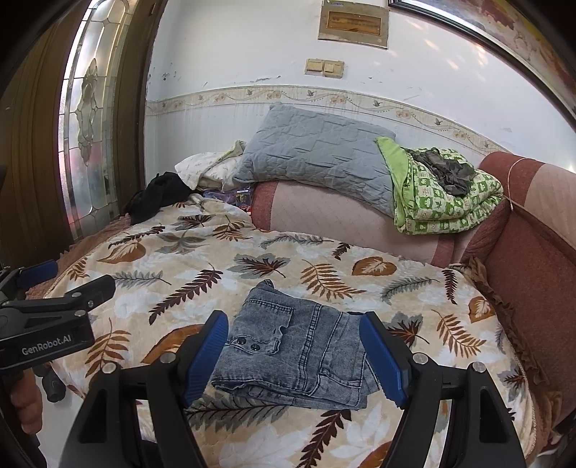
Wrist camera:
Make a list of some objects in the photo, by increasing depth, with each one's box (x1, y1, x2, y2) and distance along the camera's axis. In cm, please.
folded gray denim jeans: [212, 280, 378, 409], 31.0 cm
green patterned blanket: [377, 137, 503, 234], 56.5 cm
black cloth: [405, 148, 475, 196], 56.9 cm
leaf print blanket: [47, 195, 535, 468], 57.2 cm
gray pillow: [234, 103, 395, 217], 69.6 cm
beige wall switch: [323, 60, 344, 78], 72.4 cm
black cloth: [123, 172, 193, 225], 79.5 cm
white cloth: [175, 140, 245, 191], 80.2 cm

